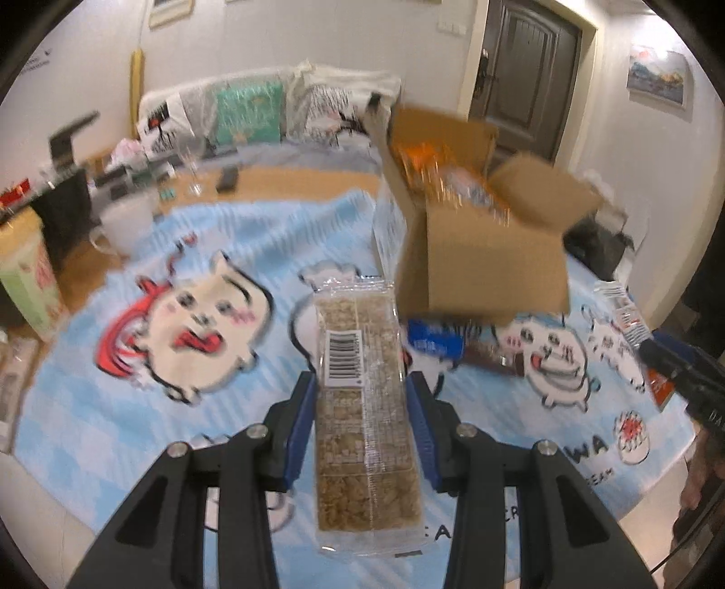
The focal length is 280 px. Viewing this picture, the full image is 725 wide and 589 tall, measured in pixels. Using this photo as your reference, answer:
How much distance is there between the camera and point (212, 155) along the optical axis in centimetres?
110.5

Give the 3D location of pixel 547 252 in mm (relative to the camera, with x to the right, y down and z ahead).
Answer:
(149, -44, 184)

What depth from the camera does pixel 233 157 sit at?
105.5cm

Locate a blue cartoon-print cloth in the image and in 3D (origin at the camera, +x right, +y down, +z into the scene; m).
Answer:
(136,408), at (-0.168, 0.076, 0.146)

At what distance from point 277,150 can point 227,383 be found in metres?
1.305

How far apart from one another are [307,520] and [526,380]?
213mm

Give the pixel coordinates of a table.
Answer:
(281, 181)

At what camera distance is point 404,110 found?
0.809 ft

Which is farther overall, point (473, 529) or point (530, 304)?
point (530, 304)

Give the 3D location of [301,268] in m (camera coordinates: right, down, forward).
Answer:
(-0.067, -0.042, 0.298)

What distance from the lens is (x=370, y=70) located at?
3.928 feet

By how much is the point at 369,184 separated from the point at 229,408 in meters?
0.523

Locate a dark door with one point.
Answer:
[521,77]

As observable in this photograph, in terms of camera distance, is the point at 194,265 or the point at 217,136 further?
the point at 217,136

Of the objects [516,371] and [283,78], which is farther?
[283,78]

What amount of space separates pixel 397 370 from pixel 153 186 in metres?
0.460

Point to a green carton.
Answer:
(27, 290)

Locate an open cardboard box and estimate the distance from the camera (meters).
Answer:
(490, 272), 0.173 meters

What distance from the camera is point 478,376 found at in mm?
219

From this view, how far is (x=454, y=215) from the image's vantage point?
0.176 m

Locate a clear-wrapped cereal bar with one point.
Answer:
(363,385)

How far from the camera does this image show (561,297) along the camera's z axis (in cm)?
18.1

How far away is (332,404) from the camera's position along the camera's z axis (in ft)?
0.383
